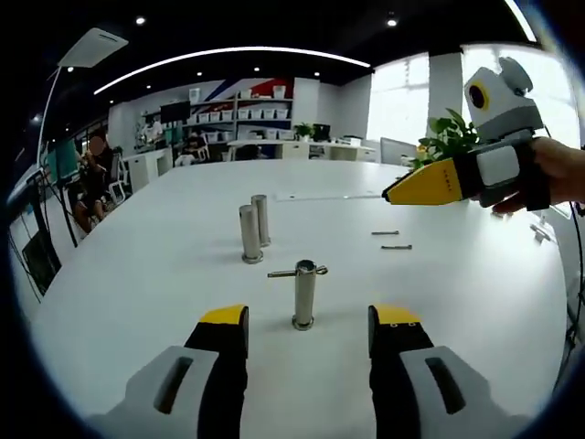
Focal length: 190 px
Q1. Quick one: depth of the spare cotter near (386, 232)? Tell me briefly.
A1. 0.30 metres from the camera.

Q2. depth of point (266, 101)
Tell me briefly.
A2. Around 4.57 metres.

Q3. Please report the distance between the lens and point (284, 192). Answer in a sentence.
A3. The camera is 0.46 metres from point (284, 192).

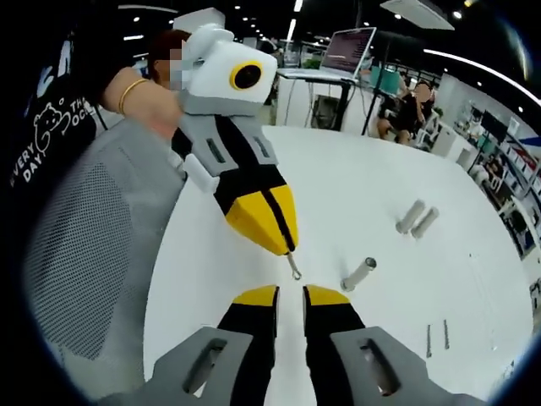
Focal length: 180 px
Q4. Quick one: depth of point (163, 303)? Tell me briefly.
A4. 0.15 metres from the camera.

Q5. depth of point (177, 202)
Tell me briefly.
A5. Around 0.26 metres.

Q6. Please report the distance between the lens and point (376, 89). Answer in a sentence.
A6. The camera is 1.27 metres from point (376, 89).

